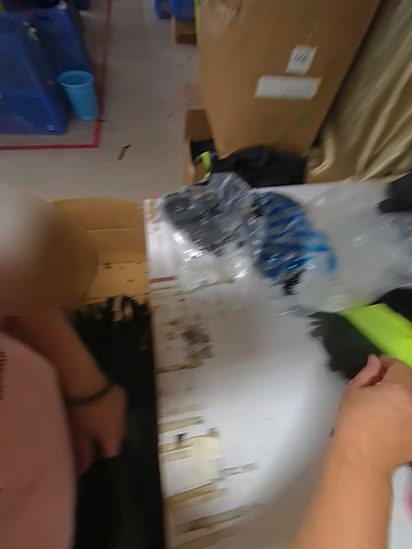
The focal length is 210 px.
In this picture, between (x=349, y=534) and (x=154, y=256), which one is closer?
(x=349, y=534)

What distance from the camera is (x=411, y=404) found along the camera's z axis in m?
0.216

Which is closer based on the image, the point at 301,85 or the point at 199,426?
the point at 199,426

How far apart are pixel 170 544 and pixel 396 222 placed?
2.597 ft

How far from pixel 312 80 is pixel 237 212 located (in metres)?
0.624

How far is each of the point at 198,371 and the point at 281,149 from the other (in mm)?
1006

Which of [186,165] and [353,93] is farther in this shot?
[186,165]

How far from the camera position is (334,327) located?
425mm

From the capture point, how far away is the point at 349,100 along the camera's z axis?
798 mm

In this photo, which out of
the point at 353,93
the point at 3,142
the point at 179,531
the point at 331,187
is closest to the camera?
the point at 179,531

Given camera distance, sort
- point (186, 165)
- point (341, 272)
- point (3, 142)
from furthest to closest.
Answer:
point (3, 142) > point (186, 165) > point (341, 272)

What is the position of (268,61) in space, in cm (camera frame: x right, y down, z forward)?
(24.1, -82.0, 79.8)

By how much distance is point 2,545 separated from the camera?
0.151 m

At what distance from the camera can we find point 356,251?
51.1 cm

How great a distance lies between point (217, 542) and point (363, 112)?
124.3 centimetres

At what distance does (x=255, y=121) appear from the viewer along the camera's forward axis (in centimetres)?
82.2

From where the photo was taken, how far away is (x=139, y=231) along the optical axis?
1.089 meters

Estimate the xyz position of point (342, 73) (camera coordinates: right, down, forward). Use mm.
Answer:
(447, -661, 680)

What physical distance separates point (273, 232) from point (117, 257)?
3.370ft

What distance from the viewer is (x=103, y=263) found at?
1.264 m

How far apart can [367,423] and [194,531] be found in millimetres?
292

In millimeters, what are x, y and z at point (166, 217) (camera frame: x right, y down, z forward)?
(-105, -151, 547)

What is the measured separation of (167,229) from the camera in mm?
531
